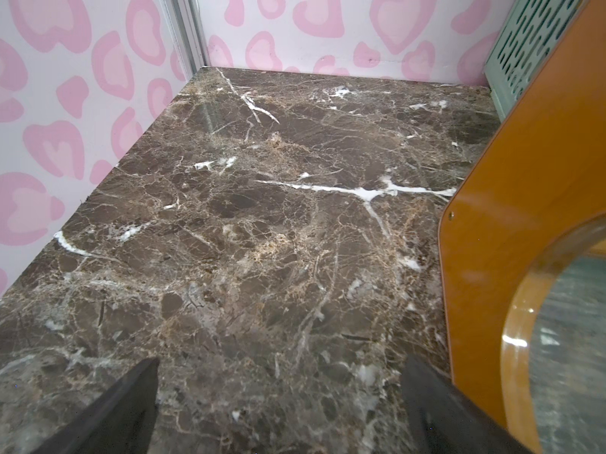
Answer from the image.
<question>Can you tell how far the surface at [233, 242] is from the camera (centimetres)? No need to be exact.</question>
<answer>It's roughly 20 centimetres from the lens.</answer>
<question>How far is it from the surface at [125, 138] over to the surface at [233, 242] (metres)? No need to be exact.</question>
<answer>~0.24 metres</answer>
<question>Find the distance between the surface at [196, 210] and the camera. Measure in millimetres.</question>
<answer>It's roughly 221 millimetres from the lens.</answer>
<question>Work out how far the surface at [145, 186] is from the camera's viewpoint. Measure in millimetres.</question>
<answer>Around 239 millimetres.</answer>
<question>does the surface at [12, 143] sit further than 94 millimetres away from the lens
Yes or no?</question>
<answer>yes</answer>
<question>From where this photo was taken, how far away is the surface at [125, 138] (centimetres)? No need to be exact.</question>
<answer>Close to 32 centimetres.</answer>
